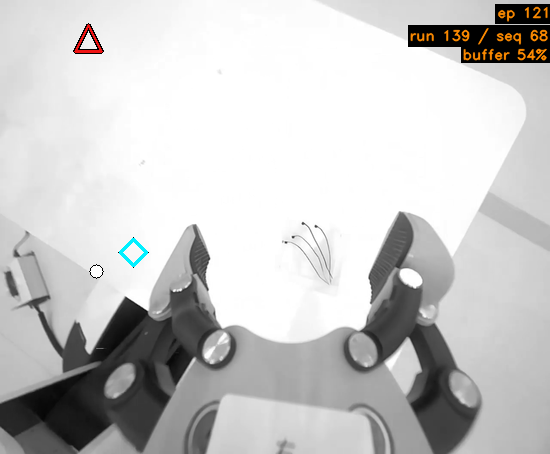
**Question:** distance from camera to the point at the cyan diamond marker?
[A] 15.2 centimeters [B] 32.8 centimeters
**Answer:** [B]

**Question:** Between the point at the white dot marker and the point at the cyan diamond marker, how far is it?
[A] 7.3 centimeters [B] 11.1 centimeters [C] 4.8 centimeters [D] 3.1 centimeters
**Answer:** [A]

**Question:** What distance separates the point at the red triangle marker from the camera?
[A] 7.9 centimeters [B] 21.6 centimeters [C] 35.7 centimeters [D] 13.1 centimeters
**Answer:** [C]

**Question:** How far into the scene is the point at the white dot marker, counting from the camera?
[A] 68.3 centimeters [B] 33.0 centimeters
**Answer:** [B]

